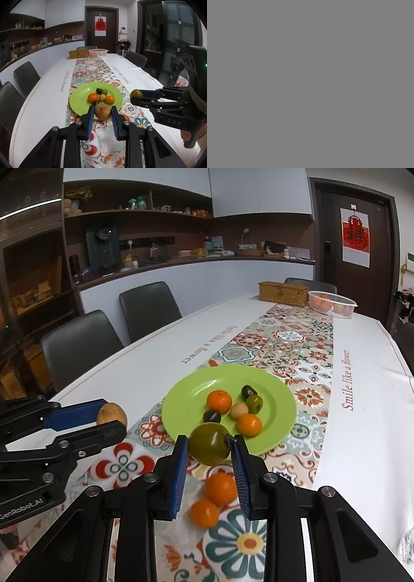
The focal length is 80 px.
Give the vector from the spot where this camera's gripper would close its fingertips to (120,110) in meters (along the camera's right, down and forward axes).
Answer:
(0.068, 0.051, 0.161)

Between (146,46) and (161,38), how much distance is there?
109.7 centimetres

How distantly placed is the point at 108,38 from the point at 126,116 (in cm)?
245.7

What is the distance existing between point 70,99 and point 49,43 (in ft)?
6.755

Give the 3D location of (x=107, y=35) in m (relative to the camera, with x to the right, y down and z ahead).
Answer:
(0.152, -1.605, 2.046)

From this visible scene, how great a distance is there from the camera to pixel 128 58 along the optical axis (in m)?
0.888

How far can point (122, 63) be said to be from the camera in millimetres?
782

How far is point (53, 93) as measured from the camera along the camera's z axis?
36.4 centimetres

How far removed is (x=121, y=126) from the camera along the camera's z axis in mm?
78

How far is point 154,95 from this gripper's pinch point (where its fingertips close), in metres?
0.110

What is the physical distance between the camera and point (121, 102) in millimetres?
295

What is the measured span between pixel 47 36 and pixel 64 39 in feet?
1.844

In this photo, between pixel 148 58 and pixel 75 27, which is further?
pixel 148 58

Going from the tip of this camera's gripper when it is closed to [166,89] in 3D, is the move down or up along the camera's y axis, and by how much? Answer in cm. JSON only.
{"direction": "up", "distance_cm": 3.0}

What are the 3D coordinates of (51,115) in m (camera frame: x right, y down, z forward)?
(-0.204, 0.109, 0.256)

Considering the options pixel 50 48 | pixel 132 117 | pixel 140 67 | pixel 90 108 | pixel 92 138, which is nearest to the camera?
pixel 90 108

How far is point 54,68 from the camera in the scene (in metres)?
0.694

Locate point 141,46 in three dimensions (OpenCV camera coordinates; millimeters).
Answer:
(995, -1057, 1647)

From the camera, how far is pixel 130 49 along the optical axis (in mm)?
1989

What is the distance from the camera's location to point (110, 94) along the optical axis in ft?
1.171

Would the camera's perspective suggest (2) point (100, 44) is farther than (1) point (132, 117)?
Yes

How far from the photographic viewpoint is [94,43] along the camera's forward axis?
6.933 ft

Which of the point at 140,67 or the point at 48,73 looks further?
the point at 140,67

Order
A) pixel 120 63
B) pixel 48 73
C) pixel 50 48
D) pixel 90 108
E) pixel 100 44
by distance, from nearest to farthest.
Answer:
pixel 90 108
pixel 48 73
pixel 120 63
pixel 50 48
pixel 100 44

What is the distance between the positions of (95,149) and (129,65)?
75.9cm

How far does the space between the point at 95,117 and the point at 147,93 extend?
170 mm

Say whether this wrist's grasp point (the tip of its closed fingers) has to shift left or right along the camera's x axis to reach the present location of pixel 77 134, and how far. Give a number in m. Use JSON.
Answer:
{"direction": "left", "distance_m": 0.023}
